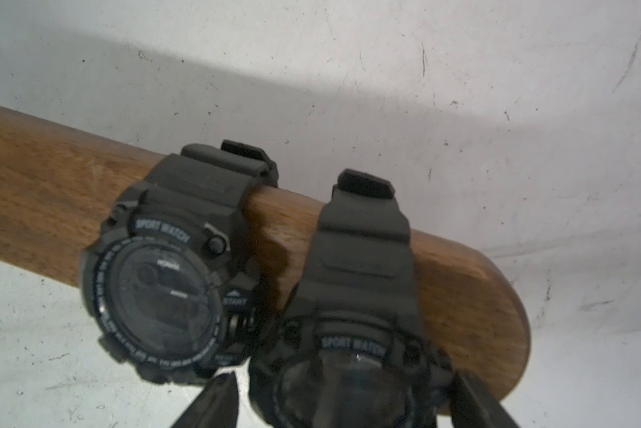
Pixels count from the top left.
Euclidean distance to the outer black sport watch seen at (x=358, y=260) from fingertips (inches)	1.4
the inner black sport watch seen at (x=164, y=293) offset from fingertips (inches)	left 2.0 / up 0.8 / forward 0.5
